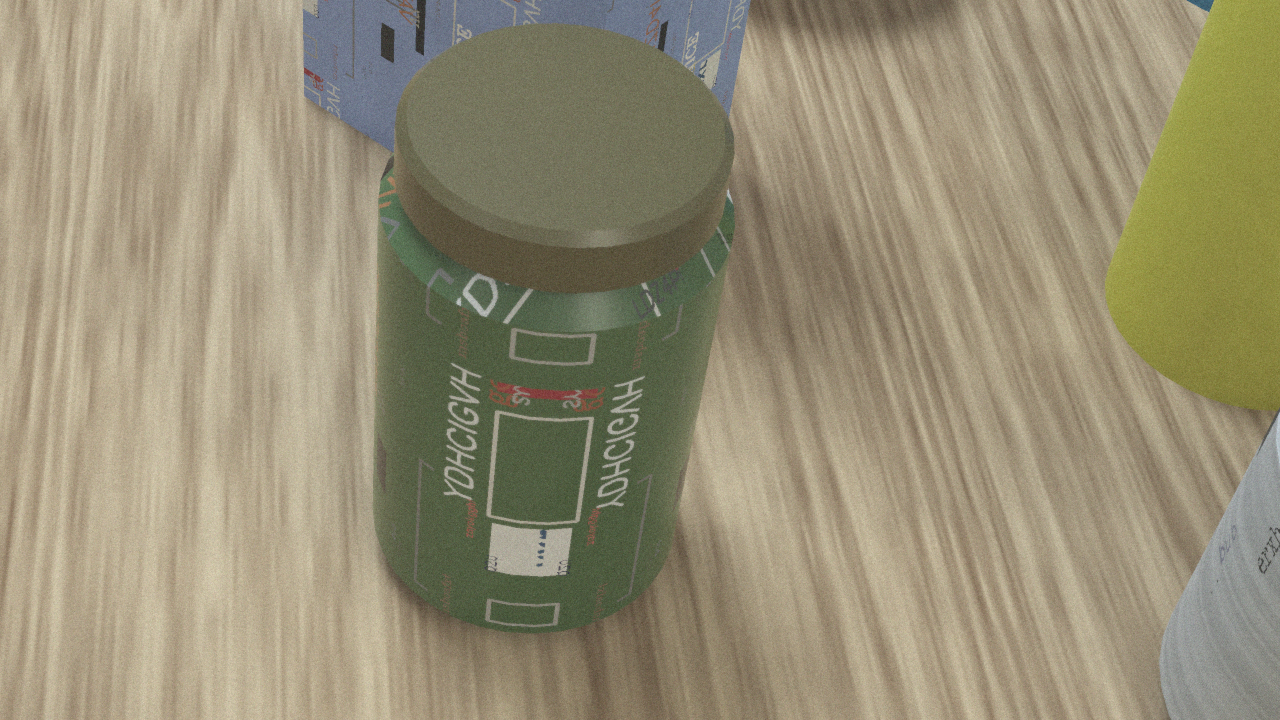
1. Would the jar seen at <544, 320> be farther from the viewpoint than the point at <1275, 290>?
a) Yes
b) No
b) No
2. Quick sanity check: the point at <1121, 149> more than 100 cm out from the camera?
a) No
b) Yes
a) No
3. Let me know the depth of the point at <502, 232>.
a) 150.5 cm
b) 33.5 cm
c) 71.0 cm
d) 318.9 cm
b) 33.5 cm
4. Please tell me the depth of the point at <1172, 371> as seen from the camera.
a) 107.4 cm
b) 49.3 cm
b) 49.3 cm
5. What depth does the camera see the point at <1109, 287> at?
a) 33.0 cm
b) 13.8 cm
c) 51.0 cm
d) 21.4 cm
c) 51.0 cm
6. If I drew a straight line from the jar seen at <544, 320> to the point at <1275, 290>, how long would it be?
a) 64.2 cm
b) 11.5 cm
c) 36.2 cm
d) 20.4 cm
d) 20.4 cm
